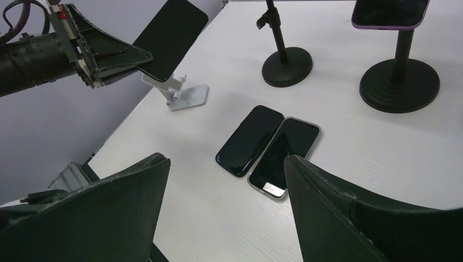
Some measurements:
Which thirds line could the black cylindrical motor housing reach without crossing the centre of the frame: right or left?
Answer: left
A crop window starts centred on the image; to move it farther from the dark phone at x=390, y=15, should it slide right or left?
Answer: left
After the dark phone and the black cylindrical motor housing trade places, the black cylindrical motor housing ends up on which side of where it started in the image, right or left?
Answer: right
